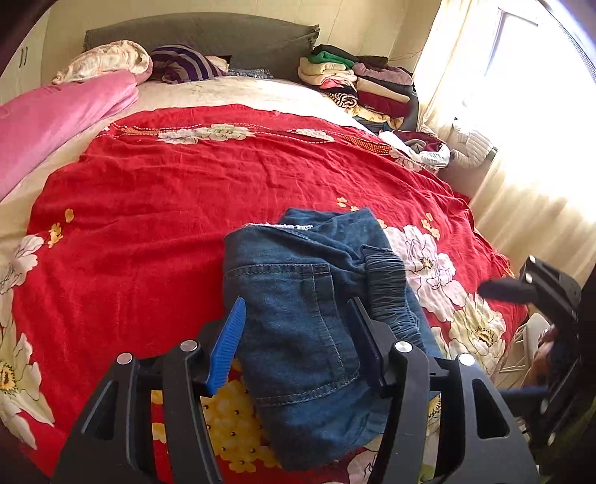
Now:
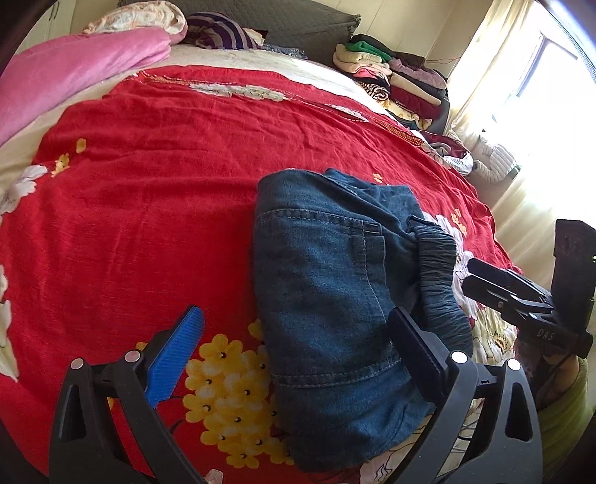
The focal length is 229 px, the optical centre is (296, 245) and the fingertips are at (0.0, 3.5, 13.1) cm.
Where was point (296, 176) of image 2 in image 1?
[252, 233]
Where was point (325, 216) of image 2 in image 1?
[277, 267]
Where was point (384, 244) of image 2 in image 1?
[332, 282]
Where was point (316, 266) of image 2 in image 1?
[272, 312]
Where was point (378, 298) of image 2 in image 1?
[330, 330]
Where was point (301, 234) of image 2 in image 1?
[258, 287]
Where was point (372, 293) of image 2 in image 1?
[324, 327]
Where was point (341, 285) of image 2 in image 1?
[295, 325]
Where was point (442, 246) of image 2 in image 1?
[390, 273]
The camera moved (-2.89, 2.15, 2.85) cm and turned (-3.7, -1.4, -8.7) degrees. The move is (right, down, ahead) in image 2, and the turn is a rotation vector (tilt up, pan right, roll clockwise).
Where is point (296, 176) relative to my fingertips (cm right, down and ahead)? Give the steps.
Same point in image 1: (252, 233)
Lens distortion: small
With the camera's turn undone = (252, 233) rotated by (3.7, 1.4, 8.7) degrees = (261, 212)
Parallax in y = 212 − 176 = 36 px
Pixels from centre = 212 − 245 = -33 px
Depth = (focal length × move down − pixels from centre × move ahead) ÷ parallax = (229 × 2.15 − (-33) × 2.85) ÷ 36 = (492.35 − (-94.05)) ÷ 36 = 586.4 ÷ 36 = 16.3 cm
Right of the camera ≈ 0.0 cm
Down from the camera ≈ -5.1 cm
From the fingertips = (right, down, depth) − fingertips = (0.0, -5.1, 16.3) − (0.0, 3.5, 13.1) = (0.0, -8.6, 3.2) cm
Would closing now pinch that exact spot? no
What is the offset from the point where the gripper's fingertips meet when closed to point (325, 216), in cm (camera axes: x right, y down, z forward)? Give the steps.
Same point in image 1: (277, 267)
Lens distortion: small
With the camera's turn undone = (277, 267) rotated by (3.7, 1.4, 8.7) degrees = (281, 249)
Parallax in x = 281 − 325 = -44 px
Pixels from centre = 281 − 296 = -15 px
Depth = (focal length × move right − pixels from centre × move ahead) ÷ parallax = (229 × (-2.89) − (-15) × 2.85) ÷ (-44) = (-661.81 − (-42.75)) ÷ (-44) = -619.06 ÷ (-44) = 14.1 cm
Right of the camera = (x − centre x) × depth ÷ focal length = (325 − 296) × 14.1 ÷ 229 = 1.8 cm
Down from the camera = (y − centre y) × depth ÷ focal length = (216 − 245) × 14.1 ÷ 229 = -1.8 cm
From the fingertips = (right, down, depth) − fingertips = (1.8, -1.8, 14.1) − (0.0, 3.5, 13.1) = (1.8, -5.3, 1.0) cm
Would closing now pinch that exact spot? no
